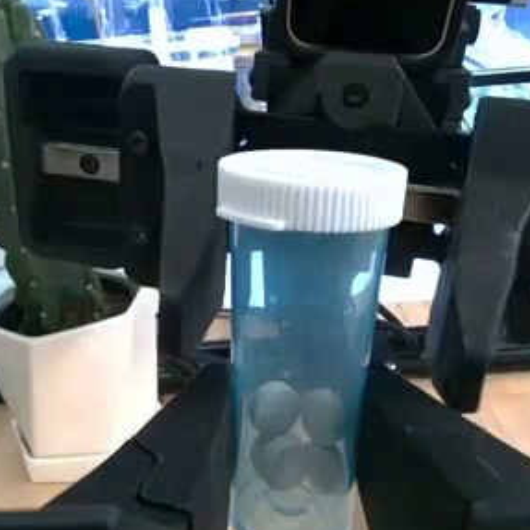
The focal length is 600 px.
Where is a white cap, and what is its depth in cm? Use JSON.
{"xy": [289, 189], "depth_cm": 7.9}
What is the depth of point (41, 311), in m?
0.443
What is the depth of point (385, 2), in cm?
15.6
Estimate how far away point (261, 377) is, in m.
0.091
